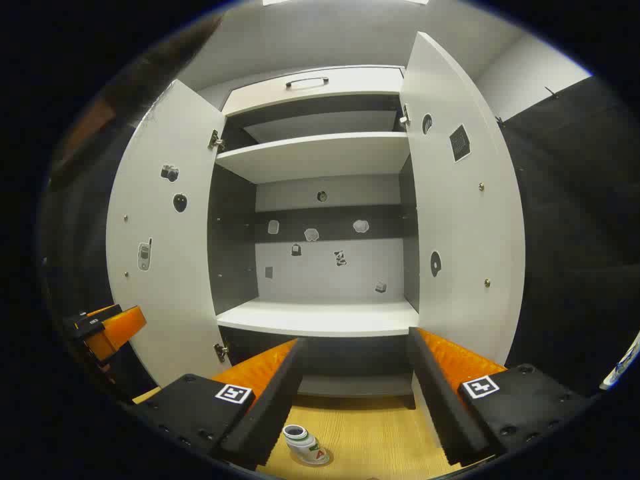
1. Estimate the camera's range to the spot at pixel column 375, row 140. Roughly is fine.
0.40 m
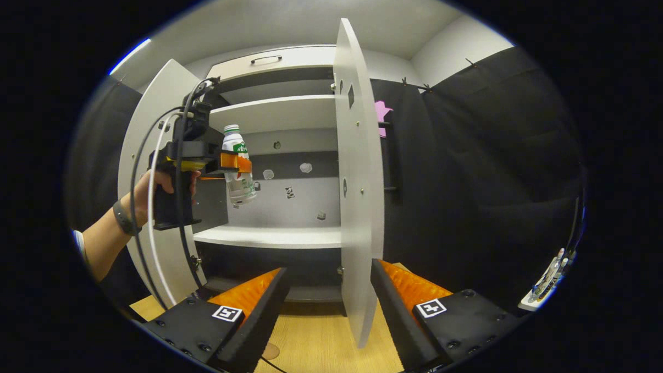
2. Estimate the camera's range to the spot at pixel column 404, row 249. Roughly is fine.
0.95 m
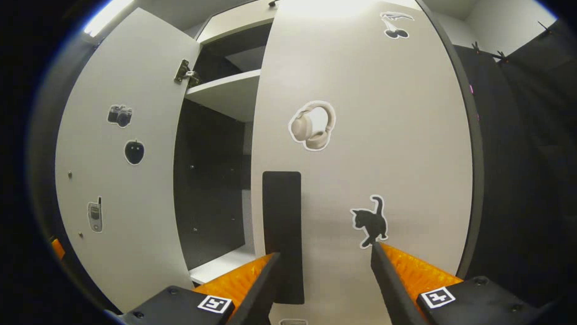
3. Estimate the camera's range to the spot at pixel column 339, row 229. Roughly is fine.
0.18 m
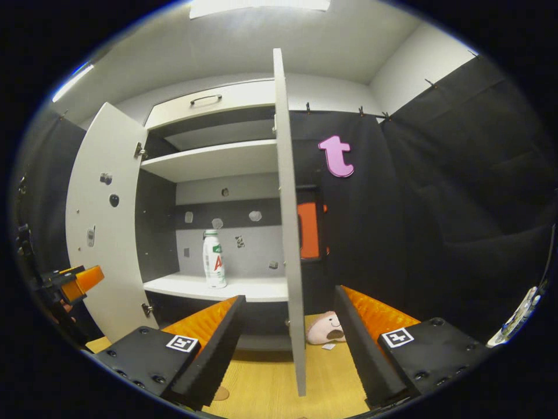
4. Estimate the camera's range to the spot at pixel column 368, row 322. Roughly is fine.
0.08 m
